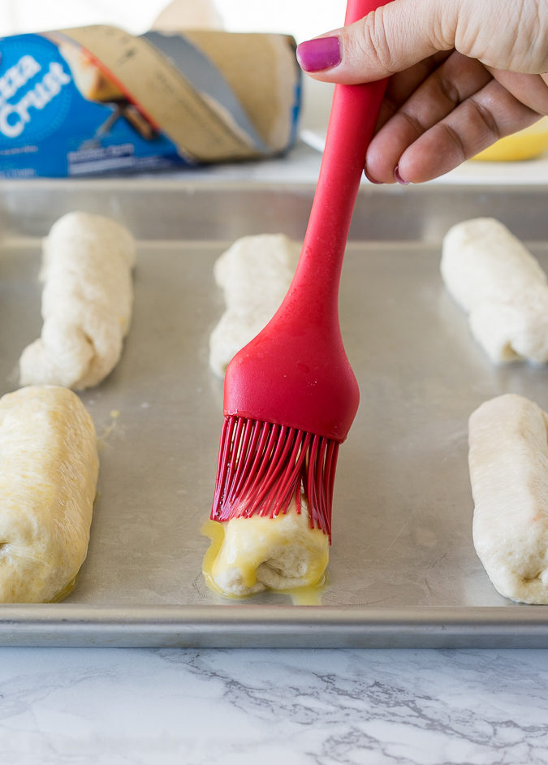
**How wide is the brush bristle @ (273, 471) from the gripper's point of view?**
4.1 cm

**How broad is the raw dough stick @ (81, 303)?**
4.1 cm

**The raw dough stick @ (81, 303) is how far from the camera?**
55.5 cm

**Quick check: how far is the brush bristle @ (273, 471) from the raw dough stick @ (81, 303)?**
16.8 cm

